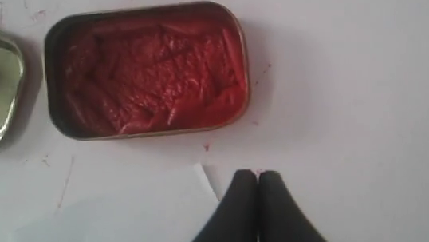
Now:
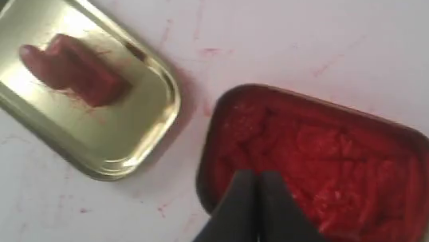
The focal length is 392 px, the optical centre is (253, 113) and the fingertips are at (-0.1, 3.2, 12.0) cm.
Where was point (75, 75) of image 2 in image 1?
out of view
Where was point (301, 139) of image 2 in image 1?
[134, 52]
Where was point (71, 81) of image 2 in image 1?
out of view
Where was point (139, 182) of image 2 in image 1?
[18, 145]
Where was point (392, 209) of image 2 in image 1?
[226, 79]
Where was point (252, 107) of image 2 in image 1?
[83, 40]
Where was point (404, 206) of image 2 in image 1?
[233, 72]
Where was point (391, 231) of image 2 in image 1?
[229, 96]
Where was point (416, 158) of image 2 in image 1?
[226, 27]
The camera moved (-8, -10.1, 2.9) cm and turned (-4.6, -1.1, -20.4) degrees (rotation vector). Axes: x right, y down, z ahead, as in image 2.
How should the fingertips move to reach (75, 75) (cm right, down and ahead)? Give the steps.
Same point in image 1: out of view, so can't triangulate
Depth ≈ 23.6 cm
Right of the camera = (x - centre x) × depth / focal length = (75 - 253) × 23.6 / 392 = -10.7 cm
Down from the camera = (y - centre y) × depth / focal length = (75 - 113) × 23.6 / 392 = -2.3 cm
From the fingertips = (right, down, depth) - fingertips = (-10.7, -2.3, 23.6) - (-0.1, 3.2, 12.0) = (-10.6, -5.5, 11.6) cm
Between the fingers? no
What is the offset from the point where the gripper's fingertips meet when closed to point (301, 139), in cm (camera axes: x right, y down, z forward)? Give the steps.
Same point in image 1: (134, 52)
Lens distortion: small
Corrected for the turn = (134, 52) rotated by (4.6, 1.1, 20.4) degrees = (174, -17)
Shift in y = -17 - 139 = -156 px
Pixels from centre = -17 - 113 = -130 px
Depth = (focal length × move down - pixels from centre × move ahead) / shift = (392 × (-10.1) - (-130) × 2.9) / (-156) = (-3959.2 - (-377)) / (-156) = -3582.2 / (-156) = 23.0 cm
Right of the camera = (x - centre x) × depth / focal length = (301 - 253) × 23.0 / 392 = 2.8 cm
Down from the camera = (y - centre y) × depth / focal length = (139 - 113) × 23.0 / 392 = 1.5 cm
From the fingertips = (right, down, depth) - fingertips = (2.8, 1.5, 23.0) - (-0.1, 3.2, 12.0) = (2.9, -1.7, 11.0) cm
Between the fingers? no
